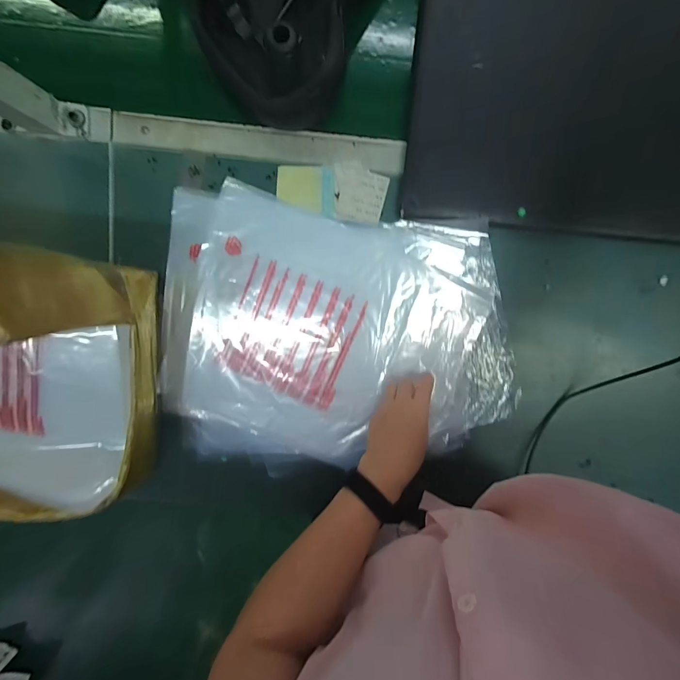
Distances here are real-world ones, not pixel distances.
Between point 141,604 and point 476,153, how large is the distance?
1920mm

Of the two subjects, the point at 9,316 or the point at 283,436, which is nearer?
the point at 9,316

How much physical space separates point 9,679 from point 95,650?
256 millimetres

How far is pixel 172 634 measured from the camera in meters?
1.29

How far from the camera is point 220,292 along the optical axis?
457 mm

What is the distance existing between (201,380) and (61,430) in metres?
0.23

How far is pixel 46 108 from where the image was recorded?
0.40m

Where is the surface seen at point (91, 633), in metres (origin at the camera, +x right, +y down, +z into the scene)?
(-1.013, 1.195, 1.326)

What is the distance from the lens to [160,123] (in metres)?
0.43

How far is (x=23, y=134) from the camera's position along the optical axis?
0.42 meters

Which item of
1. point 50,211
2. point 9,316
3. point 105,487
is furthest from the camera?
point 50,211

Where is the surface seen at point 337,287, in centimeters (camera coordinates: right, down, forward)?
(-0.4, -7.3, 45.1)

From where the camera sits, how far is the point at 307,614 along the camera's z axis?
29.7cm

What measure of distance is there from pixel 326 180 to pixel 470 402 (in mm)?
366

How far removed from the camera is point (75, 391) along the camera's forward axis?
49.9 centimetres

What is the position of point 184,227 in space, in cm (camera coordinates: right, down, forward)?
(-21.0, -15.2, 44.0)

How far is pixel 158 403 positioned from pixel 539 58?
0.65 metres

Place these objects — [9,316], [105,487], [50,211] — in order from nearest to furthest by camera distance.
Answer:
[9,316], [105,487], [50,211]

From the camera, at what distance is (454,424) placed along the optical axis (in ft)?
1.53

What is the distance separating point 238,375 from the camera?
0.47 meters

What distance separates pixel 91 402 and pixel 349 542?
1.532 feet

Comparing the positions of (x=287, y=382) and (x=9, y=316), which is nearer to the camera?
(x=9, y=316)

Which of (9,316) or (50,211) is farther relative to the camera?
(50,211)
